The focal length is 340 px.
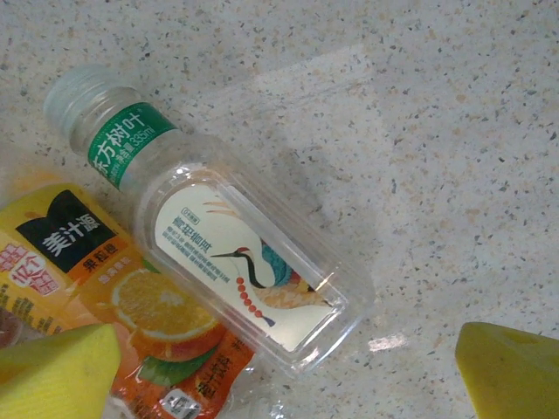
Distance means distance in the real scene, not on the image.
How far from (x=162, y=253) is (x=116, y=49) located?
123 mm

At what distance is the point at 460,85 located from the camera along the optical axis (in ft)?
0.583

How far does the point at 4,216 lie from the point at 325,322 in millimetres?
137

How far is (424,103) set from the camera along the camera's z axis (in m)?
0.180

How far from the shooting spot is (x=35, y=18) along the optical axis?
185mm

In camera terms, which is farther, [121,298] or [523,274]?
[523,274]

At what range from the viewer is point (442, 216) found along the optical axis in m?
0.186

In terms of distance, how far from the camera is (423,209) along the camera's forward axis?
18.6 cm

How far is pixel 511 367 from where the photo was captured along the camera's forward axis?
7.3 centimetres

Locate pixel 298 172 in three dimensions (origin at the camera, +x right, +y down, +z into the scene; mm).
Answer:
(10, -22, 187)

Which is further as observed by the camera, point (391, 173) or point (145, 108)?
point (391, 173)

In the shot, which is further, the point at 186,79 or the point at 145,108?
the point at 186,79

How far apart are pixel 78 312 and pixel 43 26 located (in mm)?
157

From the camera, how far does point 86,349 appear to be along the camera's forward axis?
7.9 cm

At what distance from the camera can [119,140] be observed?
141mm

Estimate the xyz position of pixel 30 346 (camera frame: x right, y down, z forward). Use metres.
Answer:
(-0.056, 0.030, 0.075)

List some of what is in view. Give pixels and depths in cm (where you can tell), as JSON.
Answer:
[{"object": "clear bottle", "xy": [236, 253]}, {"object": "orange juice bottle", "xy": [131, 319], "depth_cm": 14.2}]

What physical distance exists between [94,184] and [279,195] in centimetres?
10.6
